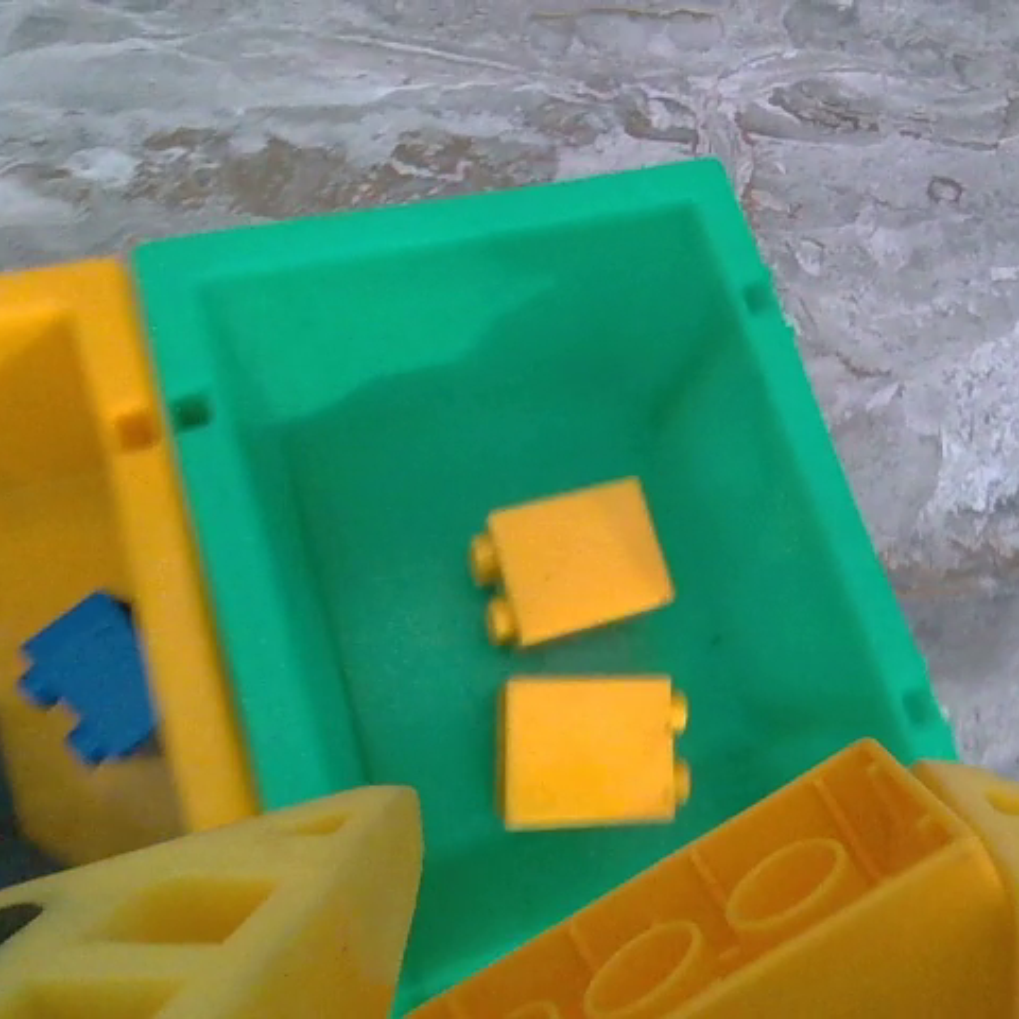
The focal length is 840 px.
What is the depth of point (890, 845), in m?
0.07
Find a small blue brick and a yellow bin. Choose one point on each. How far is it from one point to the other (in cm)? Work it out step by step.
Small blue brick: pixel (83, 657), depth ≈ 17.2 cm
Yellow bin: pixel (64, 510), depth ≈ 20.6 cm
Offset across the image ≈ 4.1 cm
Depth offset = 20.6 - 17.2 = 3.4 cm
Distance = √(offset across the image² + depth offset²) = √(4.1² + 3.4²) = 5.3 cm
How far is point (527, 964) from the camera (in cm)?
7.5
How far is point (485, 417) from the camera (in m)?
0.23
